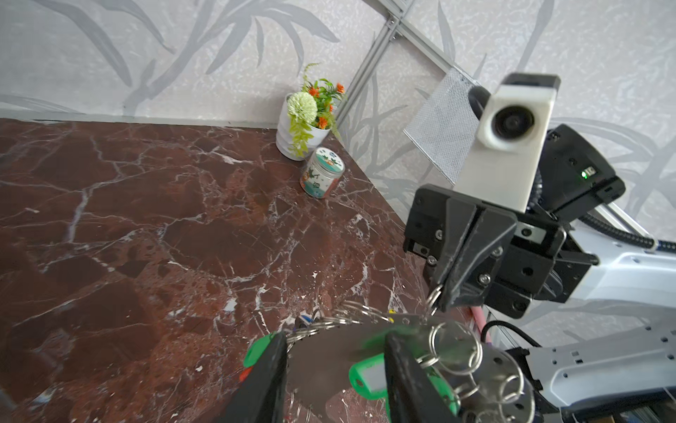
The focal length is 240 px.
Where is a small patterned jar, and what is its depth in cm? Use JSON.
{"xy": [321, 177], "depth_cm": 55.2}
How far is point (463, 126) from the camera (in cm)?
63.8
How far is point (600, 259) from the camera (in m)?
0.239
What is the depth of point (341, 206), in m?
0.635
